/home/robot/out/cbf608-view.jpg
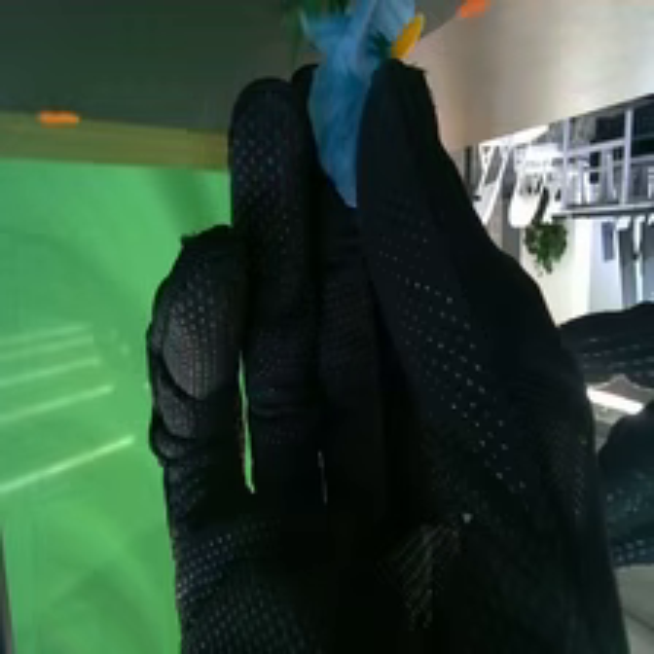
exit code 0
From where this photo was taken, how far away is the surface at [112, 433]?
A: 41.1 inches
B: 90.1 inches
A

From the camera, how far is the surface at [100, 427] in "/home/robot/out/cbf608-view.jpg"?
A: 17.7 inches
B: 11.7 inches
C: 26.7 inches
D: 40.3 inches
D

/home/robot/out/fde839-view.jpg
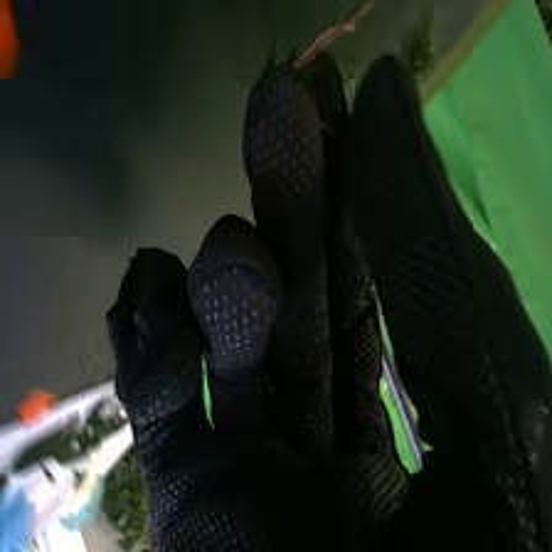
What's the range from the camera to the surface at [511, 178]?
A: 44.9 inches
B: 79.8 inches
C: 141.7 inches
A

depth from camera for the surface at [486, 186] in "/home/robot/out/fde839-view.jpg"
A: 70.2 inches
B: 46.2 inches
B

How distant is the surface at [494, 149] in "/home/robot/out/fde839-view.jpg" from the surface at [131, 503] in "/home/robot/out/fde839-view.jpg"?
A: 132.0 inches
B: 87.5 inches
A

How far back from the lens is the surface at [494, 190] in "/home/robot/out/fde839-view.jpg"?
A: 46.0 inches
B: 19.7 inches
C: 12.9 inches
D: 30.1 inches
A

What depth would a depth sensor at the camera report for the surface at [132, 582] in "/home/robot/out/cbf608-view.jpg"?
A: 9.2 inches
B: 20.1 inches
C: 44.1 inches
C

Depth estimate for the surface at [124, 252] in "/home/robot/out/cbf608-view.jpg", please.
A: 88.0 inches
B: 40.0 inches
B

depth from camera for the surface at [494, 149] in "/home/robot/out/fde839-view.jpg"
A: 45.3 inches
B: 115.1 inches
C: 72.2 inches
A

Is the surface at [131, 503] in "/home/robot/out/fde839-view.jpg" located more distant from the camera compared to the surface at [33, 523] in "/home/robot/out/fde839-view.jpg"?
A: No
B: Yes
B

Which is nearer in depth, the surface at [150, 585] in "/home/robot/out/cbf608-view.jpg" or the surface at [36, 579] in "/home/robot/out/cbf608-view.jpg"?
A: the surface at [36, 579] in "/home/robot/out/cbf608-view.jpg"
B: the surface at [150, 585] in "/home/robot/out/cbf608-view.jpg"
A

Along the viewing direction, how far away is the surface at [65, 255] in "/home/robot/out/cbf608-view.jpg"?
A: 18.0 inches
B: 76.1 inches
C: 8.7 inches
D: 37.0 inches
D

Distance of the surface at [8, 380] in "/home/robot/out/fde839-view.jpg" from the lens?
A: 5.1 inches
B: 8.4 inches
A

